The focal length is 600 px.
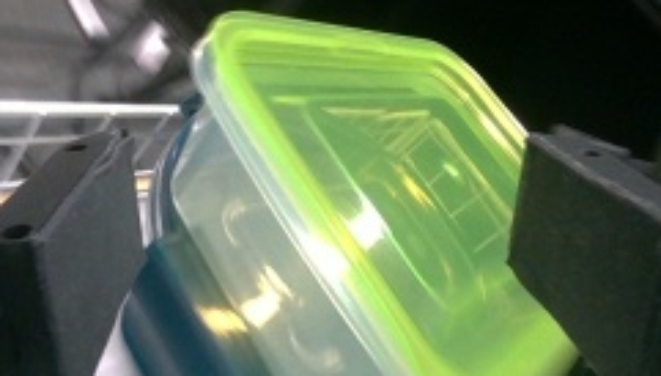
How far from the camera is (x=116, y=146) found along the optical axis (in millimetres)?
105

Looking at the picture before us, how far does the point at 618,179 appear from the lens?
92mm

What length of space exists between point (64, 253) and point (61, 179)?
0.015 meters

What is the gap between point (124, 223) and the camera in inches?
4.17

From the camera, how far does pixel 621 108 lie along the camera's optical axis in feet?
4.305

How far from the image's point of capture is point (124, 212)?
106mm

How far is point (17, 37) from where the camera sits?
1.399 metres

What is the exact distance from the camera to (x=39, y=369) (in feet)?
0.253

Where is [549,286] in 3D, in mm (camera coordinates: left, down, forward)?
(-38, 17, 107)

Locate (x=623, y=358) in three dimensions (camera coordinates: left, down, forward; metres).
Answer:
(-0.041, 0.024, 0.087)

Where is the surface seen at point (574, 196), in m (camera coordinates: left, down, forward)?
(-0.039, 0.001, 0.099)

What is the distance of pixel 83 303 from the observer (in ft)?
0.279

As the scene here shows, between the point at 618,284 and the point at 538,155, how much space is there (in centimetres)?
3.0

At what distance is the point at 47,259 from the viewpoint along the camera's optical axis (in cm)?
7.4
